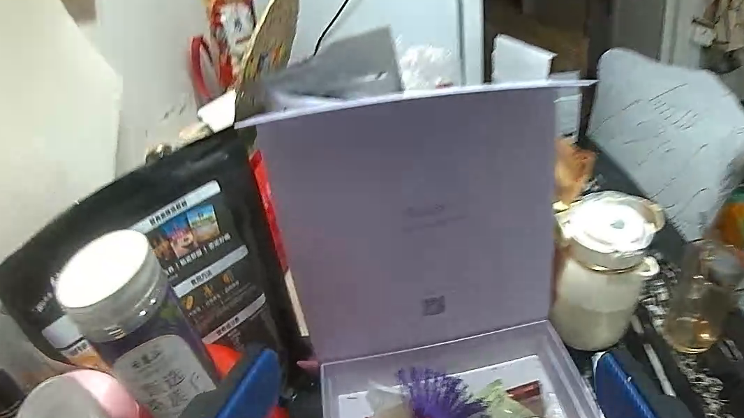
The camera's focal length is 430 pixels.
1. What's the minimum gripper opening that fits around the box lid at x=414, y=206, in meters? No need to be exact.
0.21 m, roughly.
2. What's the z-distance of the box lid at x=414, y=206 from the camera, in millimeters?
Roughly 318 mm.
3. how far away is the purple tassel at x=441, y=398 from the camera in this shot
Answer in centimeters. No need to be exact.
Estimated at 35 cm.
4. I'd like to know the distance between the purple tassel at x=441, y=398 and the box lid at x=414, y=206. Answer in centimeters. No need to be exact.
Around 17 cm, point to point.
